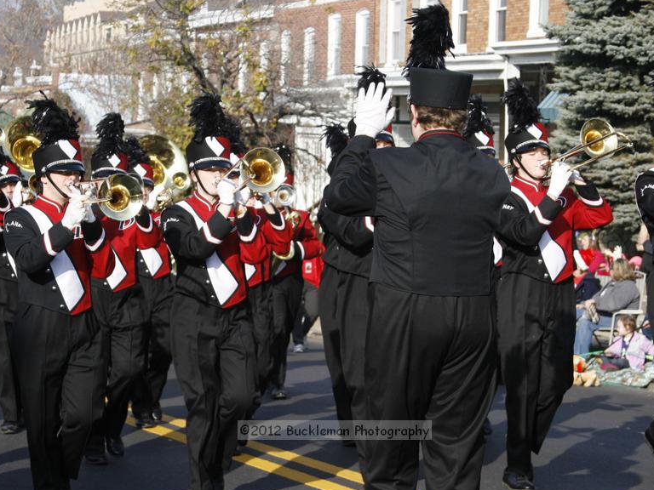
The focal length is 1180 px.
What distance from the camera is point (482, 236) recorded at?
16.0 ft

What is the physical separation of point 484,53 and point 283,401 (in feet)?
63.3

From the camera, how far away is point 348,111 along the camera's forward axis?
3153cm

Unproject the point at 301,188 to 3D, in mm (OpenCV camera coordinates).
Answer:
(-706, -1592, 33157)

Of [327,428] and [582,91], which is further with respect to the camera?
[582,91]

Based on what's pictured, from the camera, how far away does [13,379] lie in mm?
9442

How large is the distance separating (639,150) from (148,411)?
12.8 m

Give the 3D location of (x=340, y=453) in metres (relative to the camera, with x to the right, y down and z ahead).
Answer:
(0.10, 1.54, 8.71)

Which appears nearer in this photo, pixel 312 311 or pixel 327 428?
pixel 327 428

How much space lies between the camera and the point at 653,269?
774cm

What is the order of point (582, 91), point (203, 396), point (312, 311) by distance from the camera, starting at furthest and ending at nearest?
point (582, 91) → point (312, 311) → point (203, 396)

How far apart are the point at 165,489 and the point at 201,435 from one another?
828 millimetres

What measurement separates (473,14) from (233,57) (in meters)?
7.74

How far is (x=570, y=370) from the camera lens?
7.50 m

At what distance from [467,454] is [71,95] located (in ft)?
114

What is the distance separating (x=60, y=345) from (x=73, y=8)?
76.4 meters

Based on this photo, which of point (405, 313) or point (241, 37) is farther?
point (241, 37)

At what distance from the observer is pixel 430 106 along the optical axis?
194 inches

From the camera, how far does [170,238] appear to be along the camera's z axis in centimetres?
732

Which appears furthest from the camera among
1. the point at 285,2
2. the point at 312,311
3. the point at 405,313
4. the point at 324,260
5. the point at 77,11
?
the point at 77,11

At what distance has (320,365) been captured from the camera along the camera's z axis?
1400 cm

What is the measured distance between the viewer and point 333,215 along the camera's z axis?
827 centimetres

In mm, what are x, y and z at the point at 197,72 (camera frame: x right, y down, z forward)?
(-2725, -3619, 24757)
